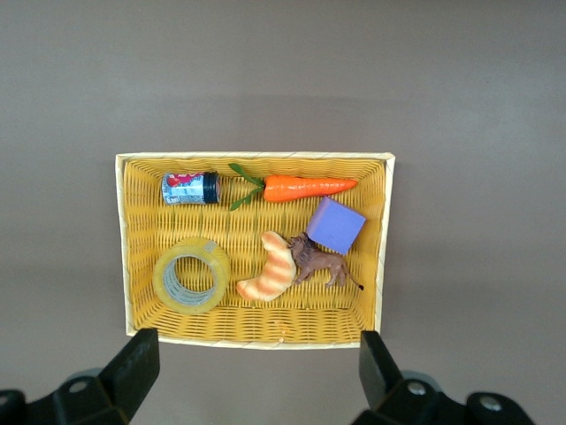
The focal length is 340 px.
Question: Is the purple block small enough across to fit a 40 mm opening?
Answer: no

